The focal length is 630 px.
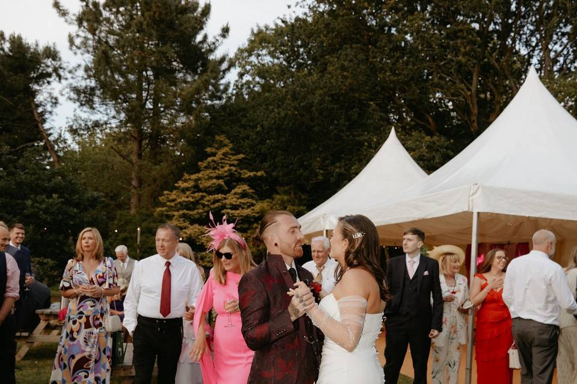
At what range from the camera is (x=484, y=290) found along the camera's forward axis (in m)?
7.49

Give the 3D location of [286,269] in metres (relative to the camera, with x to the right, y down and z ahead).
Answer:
(-0.01, 0.41, 3.38)

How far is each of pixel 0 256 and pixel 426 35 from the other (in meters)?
18.6

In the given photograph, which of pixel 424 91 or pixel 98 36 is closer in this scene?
pixel 424 91

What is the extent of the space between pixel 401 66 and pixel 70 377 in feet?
61.1

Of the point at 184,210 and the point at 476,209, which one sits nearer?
the point at 476,209

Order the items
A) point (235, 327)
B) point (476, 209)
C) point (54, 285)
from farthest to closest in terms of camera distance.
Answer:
point (54, 285) → point (476, 209) → point (235, 327)

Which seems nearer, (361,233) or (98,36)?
(361,233)

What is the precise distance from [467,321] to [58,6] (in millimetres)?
28297

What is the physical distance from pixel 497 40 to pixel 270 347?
22.4 metres

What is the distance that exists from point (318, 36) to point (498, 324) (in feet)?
61.9

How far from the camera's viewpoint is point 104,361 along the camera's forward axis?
6.63m

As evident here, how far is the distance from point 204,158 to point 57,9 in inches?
400

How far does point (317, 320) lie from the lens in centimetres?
311

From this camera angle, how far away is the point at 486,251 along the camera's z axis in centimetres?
1459

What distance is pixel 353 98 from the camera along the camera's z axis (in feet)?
81.6

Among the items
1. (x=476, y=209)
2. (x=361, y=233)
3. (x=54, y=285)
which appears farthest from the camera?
(x=54, y=285)

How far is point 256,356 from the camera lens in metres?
3.39

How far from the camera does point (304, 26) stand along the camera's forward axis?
2538 centimetres

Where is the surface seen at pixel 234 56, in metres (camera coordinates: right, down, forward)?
(-2.71, -6.85, 31.86)

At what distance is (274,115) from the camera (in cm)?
2575

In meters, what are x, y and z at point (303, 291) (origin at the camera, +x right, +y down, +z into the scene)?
(0.07, 0.48, 3.05)

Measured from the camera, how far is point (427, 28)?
22156mm
